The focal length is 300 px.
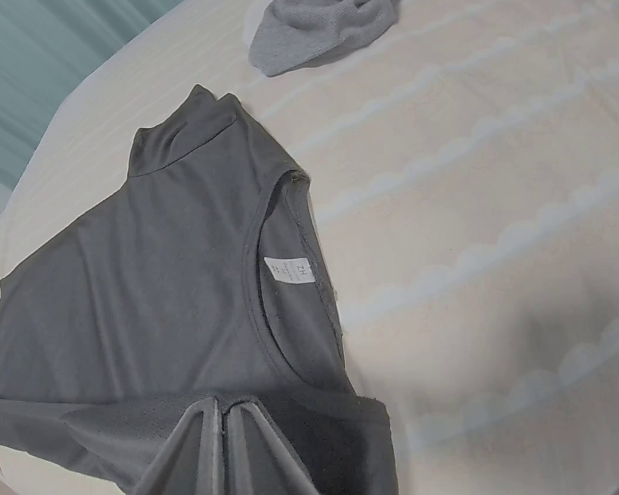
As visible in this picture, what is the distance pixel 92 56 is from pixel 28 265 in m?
1.45

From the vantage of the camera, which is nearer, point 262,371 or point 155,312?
point 262,371

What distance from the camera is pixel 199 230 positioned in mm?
258

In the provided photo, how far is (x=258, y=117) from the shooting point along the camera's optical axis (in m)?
0.31

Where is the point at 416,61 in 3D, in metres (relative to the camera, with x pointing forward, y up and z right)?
(0.265, 0.171, 0.110)

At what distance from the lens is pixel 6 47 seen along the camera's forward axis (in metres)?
0.88

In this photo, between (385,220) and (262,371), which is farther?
(385,220)

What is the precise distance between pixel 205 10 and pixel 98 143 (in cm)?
47.5

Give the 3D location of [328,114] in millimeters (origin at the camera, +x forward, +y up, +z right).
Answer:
(275, 122, 22)

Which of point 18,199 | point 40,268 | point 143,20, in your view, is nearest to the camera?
point 40,268

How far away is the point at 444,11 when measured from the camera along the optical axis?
0.29 metres

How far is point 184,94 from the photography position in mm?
415

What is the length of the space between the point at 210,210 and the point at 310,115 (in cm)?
13.3

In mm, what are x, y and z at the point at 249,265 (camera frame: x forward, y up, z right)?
(219, -13, -43)

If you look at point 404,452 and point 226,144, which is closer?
point 404,452

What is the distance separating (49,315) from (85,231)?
0.13m

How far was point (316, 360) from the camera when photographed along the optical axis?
17.5 cm

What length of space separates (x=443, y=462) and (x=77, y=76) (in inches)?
78.18

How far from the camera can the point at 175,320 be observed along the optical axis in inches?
8.78

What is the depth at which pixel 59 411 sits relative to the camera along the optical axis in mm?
182

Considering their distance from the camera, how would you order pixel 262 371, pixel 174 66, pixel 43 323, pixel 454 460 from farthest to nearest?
pixel 174 66 > pixel 43 323 > pixel 262 371 > pixel 454 460

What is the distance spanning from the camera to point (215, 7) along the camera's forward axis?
0.61 metres

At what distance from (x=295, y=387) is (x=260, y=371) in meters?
0.03
